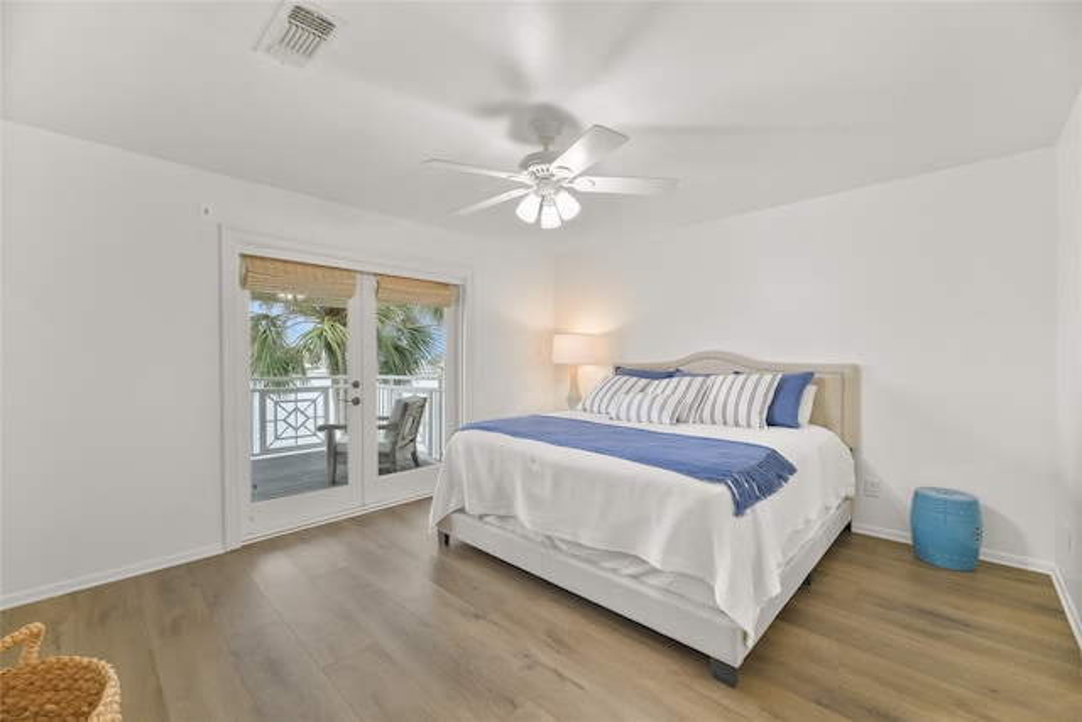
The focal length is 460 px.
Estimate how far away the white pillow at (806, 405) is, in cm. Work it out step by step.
Endpoints: (810, 383), (801, 427)
Actual span: about 30.8 cm
Apparent span = sqrt((810 - 801)^2 + (427 - 383)^2) = 45 px
Distance from the camera = focal length * actual span / apparent span = 460 * 30.8 / 45 = 314.8 cm
